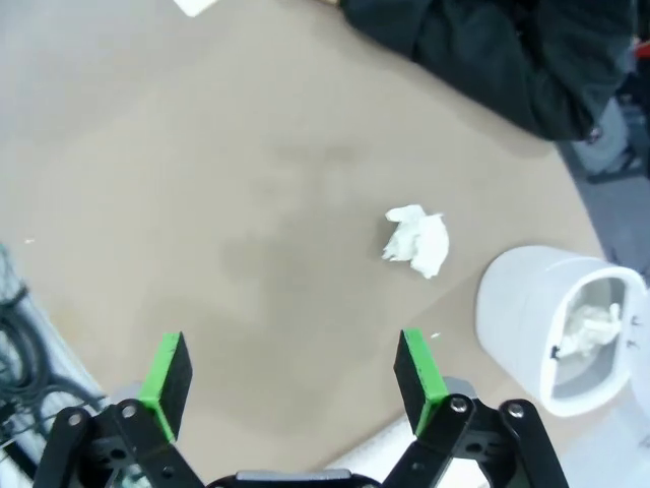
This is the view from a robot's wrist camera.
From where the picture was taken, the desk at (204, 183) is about 34 centimeters away.
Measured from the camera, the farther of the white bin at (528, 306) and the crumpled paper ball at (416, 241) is the crumpled paper ball.
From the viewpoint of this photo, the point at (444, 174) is 35 centimeters away.
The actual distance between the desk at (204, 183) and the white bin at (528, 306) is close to 31 centimeters.
